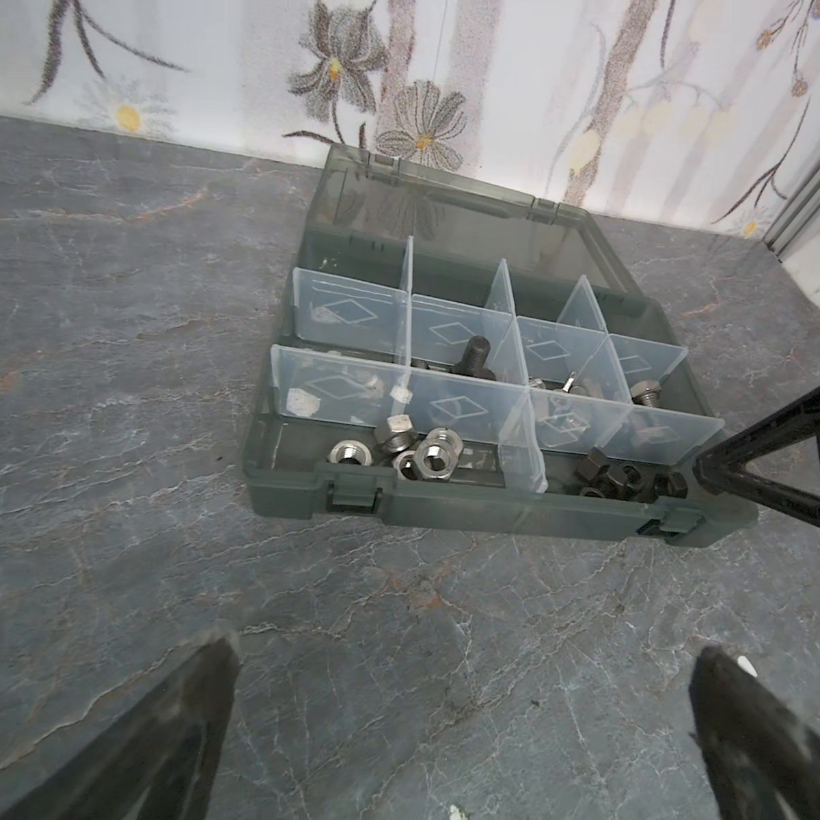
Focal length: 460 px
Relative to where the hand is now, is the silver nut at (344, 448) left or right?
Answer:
left
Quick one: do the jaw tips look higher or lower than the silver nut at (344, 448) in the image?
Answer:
lower
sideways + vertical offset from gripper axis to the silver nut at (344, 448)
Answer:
left: 2.6 inches, then down: 2.1 inches
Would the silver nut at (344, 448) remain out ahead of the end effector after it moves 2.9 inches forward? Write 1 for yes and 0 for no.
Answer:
1
